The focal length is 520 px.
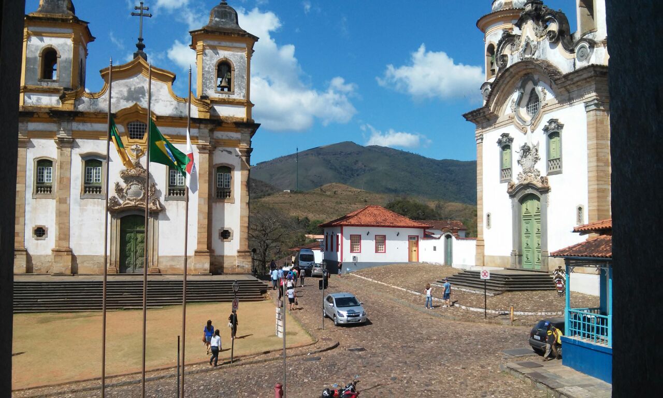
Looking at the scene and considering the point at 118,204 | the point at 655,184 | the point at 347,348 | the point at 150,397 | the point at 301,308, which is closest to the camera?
the point at 655,184

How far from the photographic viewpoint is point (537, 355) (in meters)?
14.2

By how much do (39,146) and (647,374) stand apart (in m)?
31.3

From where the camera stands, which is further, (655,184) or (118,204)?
(118,204)

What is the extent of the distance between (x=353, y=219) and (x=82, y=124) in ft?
67.7

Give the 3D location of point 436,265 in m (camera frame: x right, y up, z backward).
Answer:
(7.55, -4.79, -37.56)

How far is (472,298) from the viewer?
23984mm

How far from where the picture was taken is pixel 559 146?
25078 mm

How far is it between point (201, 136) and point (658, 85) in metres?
28.9

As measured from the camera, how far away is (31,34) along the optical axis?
28.6m

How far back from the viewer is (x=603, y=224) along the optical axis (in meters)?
14.5

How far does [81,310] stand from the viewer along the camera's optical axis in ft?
76.4

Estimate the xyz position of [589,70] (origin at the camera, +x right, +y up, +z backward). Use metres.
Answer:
(11.29, 5.63, -22.81)

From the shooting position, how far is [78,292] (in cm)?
2405

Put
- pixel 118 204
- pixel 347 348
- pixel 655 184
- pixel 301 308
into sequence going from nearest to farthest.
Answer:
1. pixel 655 184
2. pixel 347 348
3. pixel 301 308
4. pixel 118 204

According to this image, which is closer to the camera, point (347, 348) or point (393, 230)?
point (347, 348)

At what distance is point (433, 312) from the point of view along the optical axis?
21641 mm

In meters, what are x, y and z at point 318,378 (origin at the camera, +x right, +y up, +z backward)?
(-0.33, -4.45, -12.98)

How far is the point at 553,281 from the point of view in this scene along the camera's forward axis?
24.0m

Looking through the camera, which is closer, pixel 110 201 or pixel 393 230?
pixel 110 201

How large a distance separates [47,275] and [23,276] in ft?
3.76

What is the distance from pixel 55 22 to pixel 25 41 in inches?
76.6

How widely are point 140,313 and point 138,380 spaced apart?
33.8 ft
